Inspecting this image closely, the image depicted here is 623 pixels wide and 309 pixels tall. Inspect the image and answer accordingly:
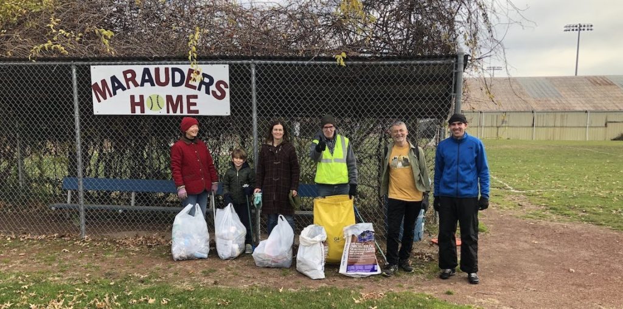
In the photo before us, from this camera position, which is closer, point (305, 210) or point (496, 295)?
point (496, 295)

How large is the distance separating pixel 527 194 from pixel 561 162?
8.20m

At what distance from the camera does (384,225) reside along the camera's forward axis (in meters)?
5.52

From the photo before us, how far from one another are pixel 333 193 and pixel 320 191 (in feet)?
0.46

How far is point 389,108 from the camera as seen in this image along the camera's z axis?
17.0 feet

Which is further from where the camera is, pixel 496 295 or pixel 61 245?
pixel 61 245

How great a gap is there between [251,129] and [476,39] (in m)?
3.27

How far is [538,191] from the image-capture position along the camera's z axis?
9.20 metres

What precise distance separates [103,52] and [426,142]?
4817 mm

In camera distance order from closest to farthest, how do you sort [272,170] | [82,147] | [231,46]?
[272,170] → [231,46] → [82,147]

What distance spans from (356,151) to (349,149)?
1.47m

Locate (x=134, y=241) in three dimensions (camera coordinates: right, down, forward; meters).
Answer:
(-2.38, 1.17, 5.25)

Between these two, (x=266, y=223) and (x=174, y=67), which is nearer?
(x=174, y=67)

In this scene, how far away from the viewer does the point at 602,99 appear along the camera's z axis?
37.9 metres

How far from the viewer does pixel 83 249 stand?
495 centimetres

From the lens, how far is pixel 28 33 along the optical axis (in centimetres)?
560

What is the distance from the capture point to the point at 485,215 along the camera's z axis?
6.91m

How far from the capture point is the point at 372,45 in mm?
5086

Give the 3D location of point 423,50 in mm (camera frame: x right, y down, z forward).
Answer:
(1437, -1336, 5000)

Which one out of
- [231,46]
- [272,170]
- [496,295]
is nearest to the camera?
[496,295]

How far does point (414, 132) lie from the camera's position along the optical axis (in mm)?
5473

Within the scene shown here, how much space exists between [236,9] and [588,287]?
5285mm

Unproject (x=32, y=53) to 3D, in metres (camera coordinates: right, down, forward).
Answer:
(-3.78, -1.36, 5.29)
